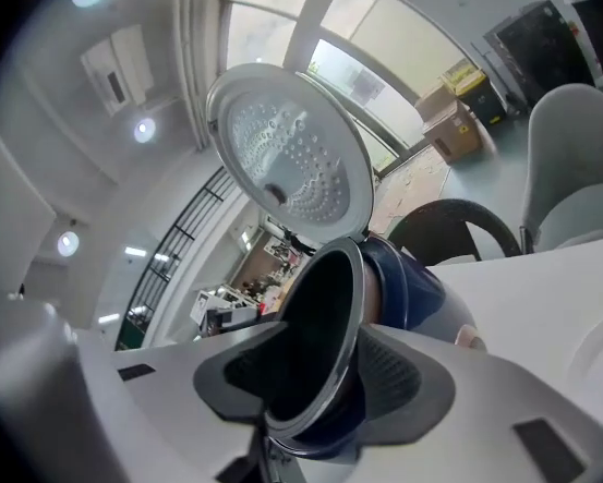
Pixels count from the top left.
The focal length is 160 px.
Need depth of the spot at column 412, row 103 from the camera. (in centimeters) 188.9 centimeters
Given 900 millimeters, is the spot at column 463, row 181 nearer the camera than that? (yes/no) no
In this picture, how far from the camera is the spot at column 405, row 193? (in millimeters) 2224 millimeters
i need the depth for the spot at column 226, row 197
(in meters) 5.369 meters
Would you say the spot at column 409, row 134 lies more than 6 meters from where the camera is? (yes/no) no
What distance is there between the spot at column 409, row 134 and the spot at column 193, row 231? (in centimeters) 622.5 centimeters
